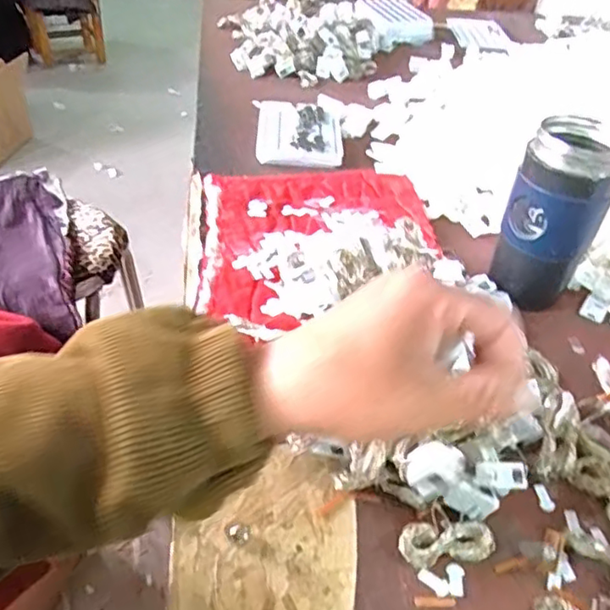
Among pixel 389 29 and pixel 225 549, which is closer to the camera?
pixel 225 549

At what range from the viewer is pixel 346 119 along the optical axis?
29.40 inches

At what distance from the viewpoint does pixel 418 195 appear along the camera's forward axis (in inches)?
24.81

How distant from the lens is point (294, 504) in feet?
1.199

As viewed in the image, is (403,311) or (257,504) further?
(257,504)

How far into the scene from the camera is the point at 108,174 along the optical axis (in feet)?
6.690

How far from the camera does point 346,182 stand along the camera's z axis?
64.0 cm

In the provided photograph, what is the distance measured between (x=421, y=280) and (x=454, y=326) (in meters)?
0.024

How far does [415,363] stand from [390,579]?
0.518ft

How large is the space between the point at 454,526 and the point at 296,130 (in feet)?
1.616

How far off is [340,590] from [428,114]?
2.037ft

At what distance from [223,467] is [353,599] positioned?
0.136 meters

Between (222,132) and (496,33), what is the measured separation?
585 mm

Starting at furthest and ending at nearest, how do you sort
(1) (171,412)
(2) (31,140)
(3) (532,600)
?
(2) (31,140)
(3) (532,600)
(1) (171,412)

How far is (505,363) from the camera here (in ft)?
0.851

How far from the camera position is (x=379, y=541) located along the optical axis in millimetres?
352

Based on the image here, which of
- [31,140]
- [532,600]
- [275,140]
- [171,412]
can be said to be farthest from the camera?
[31,140]

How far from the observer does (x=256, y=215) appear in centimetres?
58.6

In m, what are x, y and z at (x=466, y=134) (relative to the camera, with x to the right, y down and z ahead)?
(0.194, -0.205, 0.737)

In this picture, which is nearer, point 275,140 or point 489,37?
point 275,140

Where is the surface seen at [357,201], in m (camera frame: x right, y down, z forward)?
(0.053, -0.104, 0.616)

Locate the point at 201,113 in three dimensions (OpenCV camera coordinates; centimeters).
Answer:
(-12.9, -23.9, 76.2)

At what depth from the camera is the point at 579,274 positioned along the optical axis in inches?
21.56
